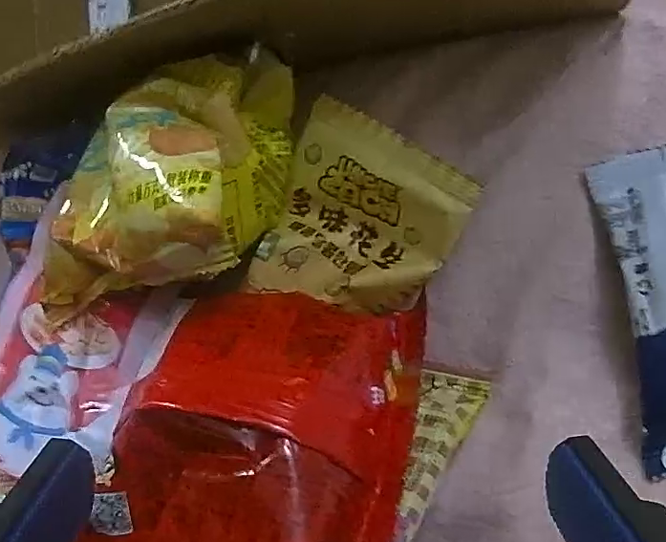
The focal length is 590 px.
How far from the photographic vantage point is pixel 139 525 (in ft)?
0.41

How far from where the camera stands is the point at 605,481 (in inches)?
3.45

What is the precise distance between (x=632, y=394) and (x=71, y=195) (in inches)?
6.86

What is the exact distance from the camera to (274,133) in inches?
6.66

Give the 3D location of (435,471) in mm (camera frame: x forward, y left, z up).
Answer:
(147, -27, -53)

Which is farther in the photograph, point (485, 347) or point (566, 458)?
point (485, 347)

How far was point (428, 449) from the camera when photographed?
15.1 centimetres

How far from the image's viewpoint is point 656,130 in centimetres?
15.9

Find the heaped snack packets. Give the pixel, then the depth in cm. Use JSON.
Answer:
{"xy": [248, 409], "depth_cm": 12.6}

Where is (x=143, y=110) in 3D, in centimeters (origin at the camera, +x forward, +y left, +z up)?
(15.5, 5.3, 4.5)

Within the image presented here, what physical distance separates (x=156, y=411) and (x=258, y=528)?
0.119 feet

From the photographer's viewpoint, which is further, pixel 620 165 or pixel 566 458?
pixel 620 165

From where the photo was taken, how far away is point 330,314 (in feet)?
0.51

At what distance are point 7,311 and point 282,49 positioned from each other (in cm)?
12.6

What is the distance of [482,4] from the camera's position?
0.522 feet

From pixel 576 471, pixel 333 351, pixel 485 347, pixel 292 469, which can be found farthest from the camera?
pixel 485 347

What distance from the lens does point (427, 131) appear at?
0.19 m

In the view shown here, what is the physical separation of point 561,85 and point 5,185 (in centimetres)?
20.0
